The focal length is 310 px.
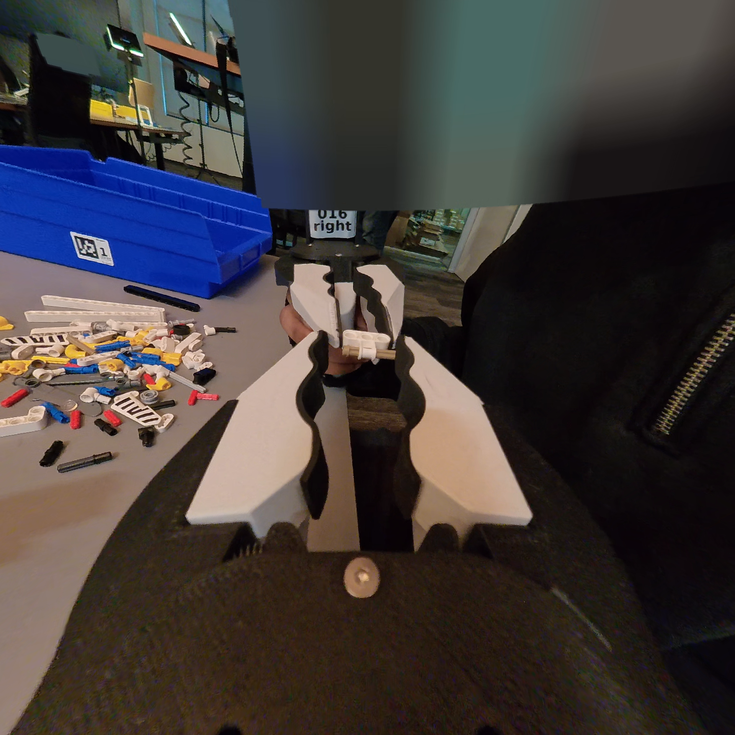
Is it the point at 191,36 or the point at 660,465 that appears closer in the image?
the point at 660,465

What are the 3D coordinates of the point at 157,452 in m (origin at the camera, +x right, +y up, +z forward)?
(-0.138, -0.056, 0.203)

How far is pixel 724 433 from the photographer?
133 mm

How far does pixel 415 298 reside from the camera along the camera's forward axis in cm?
291.4

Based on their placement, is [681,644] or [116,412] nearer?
[681,644]

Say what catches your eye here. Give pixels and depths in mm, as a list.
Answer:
- blue bin [139,238]: 344 mm
- grey table [238,318]: 370 mm
- tan axle [350,350]: 146 mm

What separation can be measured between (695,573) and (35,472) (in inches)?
13.29

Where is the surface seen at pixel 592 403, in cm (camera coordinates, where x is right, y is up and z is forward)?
(13.6, -2.2, 18.6)

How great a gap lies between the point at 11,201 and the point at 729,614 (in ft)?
2.07

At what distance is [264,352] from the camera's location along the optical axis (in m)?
0.32

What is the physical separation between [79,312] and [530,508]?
39.4cm

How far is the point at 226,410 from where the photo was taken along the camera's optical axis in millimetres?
90

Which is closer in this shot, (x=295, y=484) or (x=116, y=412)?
(x=295, y=484)

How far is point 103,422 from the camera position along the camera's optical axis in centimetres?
20.6

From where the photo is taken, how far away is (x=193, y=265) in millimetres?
360

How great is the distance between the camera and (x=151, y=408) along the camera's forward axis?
0.23m

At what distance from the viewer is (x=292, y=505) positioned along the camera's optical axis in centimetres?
6.7

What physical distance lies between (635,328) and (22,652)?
0.32 metres
